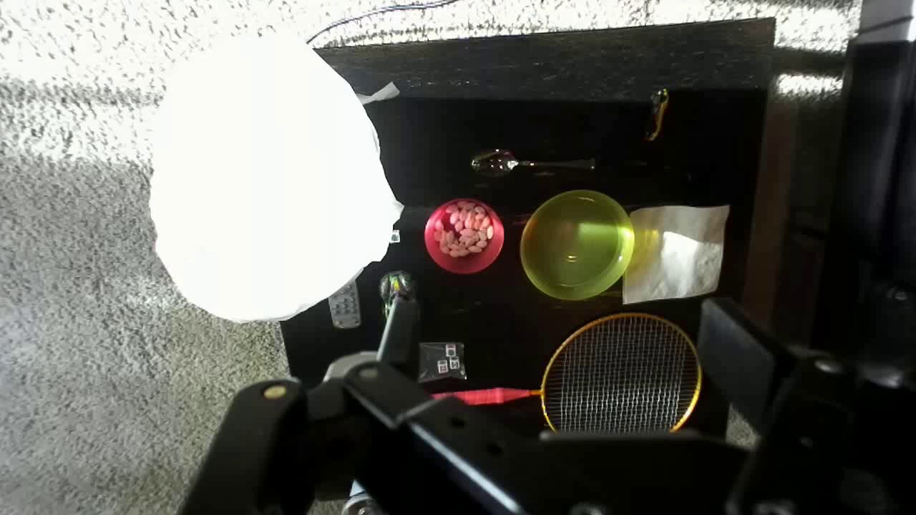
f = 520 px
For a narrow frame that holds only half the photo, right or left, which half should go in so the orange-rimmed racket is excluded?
left
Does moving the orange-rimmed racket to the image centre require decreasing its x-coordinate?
yes
